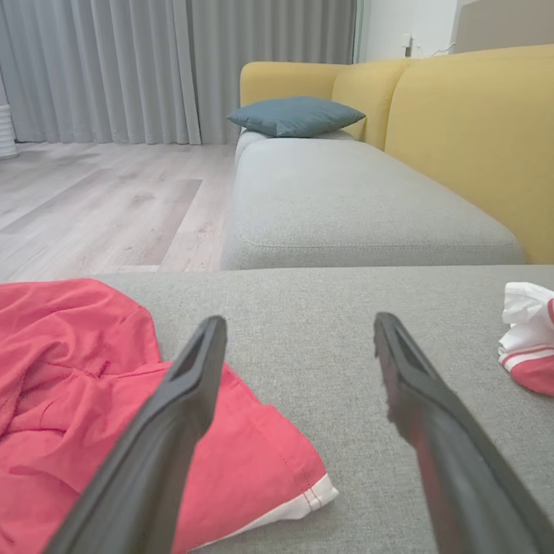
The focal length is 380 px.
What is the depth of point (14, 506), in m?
0.178
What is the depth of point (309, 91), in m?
2.575
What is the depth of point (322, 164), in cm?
104.7
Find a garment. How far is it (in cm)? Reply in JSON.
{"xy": [1, 405], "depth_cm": 21.7}
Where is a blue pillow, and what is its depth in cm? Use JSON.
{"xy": [299, 116], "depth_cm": 160.1}
